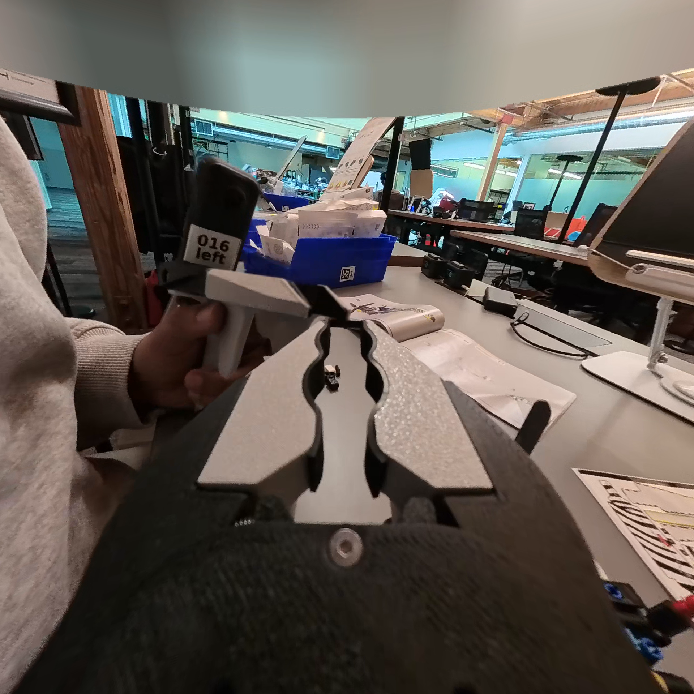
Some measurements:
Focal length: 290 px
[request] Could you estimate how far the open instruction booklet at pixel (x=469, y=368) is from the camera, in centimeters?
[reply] 36.2 centimeters.
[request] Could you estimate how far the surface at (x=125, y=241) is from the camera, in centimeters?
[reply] 154.9 centimeters.
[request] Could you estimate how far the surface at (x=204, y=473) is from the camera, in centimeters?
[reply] 6.6 centimeters.
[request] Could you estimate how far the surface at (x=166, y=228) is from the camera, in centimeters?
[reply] 196.5 centimeters.
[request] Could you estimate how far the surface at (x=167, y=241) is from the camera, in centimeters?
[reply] 202.5 centimeters.
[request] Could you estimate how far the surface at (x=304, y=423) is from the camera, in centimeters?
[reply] 7.8 centimeters.
